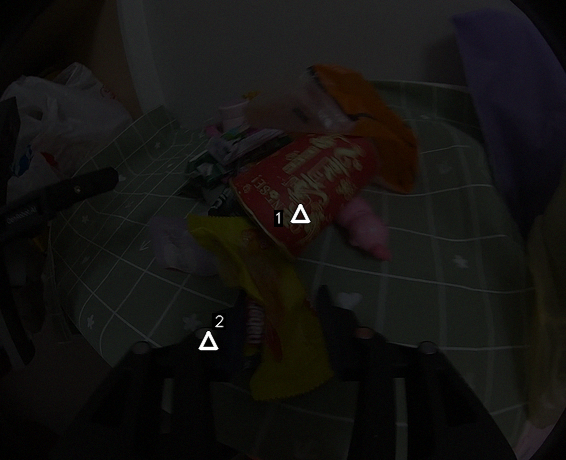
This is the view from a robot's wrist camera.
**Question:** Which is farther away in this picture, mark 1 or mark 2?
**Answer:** mark 1

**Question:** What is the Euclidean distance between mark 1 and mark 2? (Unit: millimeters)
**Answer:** 73 mm

